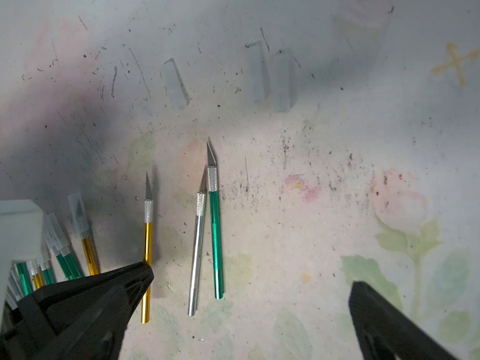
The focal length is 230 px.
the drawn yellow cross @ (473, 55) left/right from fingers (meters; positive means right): 0.153
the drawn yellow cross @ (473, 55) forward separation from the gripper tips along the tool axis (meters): 0.100
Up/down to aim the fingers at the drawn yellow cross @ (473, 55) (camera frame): up
